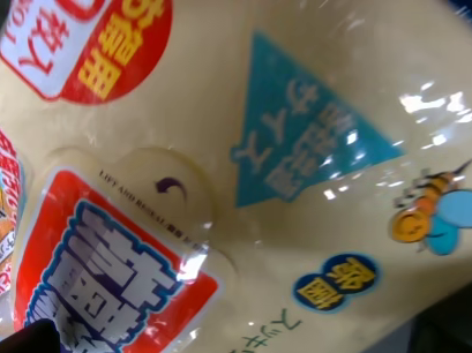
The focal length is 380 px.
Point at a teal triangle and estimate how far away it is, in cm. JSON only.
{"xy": [306, 127], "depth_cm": 6.7}
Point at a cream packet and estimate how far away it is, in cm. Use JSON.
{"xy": [320, 208], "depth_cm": 7.2}
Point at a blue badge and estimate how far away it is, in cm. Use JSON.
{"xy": [336, 283], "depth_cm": 8.0}
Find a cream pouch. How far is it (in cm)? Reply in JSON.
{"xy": [320, 231], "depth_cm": 7.4}
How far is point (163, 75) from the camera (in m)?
0.069
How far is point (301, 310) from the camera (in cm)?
8.6
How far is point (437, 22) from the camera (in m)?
0.061
